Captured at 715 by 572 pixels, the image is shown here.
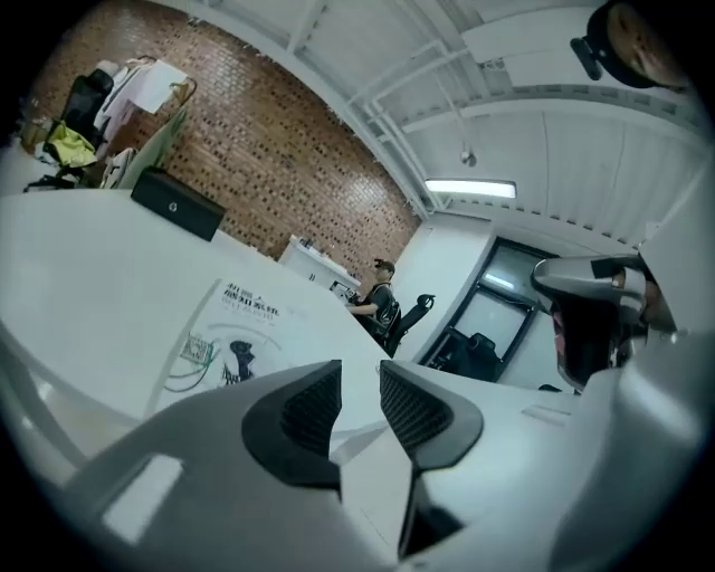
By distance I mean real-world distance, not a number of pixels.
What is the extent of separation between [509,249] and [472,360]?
1.885 meters

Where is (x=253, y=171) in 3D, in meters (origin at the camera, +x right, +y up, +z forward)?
(-1.162, 1.212, 1.466)

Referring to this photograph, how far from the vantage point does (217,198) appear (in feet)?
4.551

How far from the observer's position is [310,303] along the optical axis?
422 mm

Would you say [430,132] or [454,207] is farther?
[454,207]

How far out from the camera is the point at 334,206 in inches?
82.81

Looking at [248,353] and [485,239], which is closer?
[248,353]

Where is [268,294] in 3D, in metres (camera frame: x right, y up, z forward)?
(-0.175, -0.024, 0.301)

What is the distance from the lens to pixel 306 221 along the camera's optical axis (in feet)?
6.591

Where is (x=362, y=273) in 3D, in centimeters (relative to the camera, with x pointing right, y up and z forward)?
(5.4, 14.6, 276.7)

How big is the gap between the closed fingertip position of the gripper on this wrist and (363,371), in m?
0.179

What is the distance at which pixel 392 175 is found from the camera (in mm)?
2306

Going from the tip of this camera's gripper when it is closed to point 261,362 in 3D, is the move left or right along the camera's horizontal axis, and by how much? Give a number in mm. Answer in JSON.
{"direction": "left", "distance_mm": 106}

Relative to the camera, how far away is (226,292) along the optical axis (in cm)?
20.6

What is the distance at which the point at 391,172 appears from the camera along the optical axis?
88.51 inches

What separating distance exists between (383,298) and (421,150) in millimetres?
2121

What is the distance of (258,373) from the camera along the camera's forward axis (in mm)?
131

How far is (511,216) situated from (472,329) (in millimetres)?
1671

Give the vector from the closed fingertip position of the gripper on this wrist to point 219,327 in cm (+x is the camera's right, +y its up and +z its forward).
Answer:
(-15.4, 0.5, 3.3)

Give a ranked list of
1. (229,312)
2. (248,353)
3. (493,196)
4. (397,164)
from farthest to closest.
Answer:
(397,164) > (493,196) > (229,312) > (248,353)

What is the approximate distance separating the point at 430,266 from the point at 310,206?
1942 millimetres

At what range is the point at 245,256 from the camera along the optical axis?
40.3 centimetres

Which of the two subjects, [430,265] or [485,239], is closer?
[485,239]

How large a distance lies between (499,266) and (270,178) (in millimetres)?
3253

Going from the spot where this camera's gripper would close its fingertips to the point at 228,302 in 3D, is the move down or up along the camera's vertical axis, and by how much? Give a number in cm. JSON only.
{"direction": "up", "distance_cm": 2.6}

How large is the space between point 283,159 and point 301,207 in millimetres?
605

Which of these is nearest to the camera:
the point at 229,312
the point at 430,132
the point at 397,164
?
the point at 229,312
